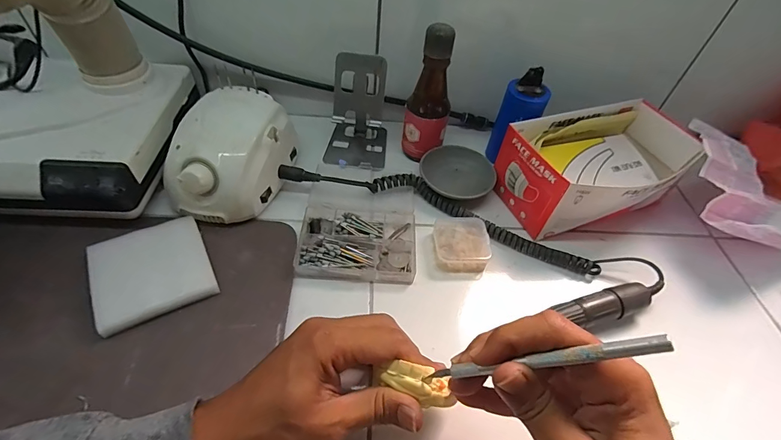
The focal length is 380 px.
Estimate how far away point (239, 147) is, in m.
0.377
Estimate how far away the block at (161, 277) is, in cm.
35.1
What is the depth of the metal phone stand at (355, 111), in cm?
46.0
